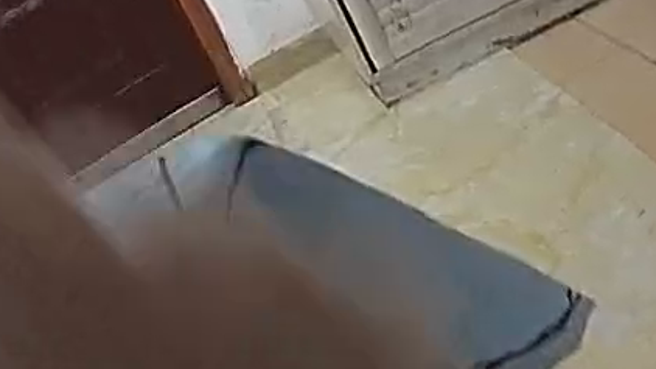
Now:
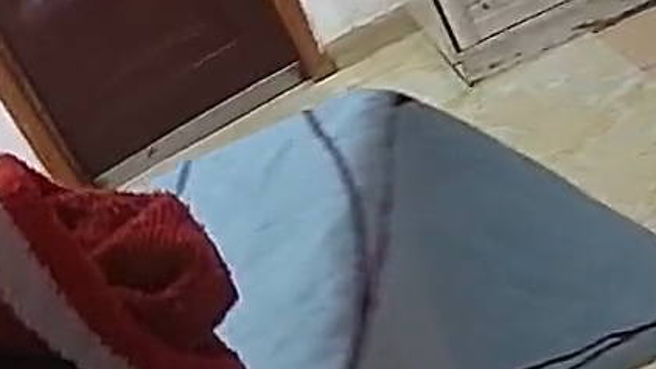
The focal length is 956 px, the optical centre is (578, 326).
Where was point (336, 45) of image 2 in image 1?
[256, 69]
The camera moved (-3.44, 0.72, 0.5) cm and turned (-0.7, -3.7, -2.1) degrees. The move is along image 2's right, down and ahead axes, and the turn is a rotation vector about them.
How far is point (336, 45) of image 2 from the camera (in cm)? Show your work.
In image 1: (256, 69)
Lens distortion: too large to triangulate
Depth ≈ 266.2 cm
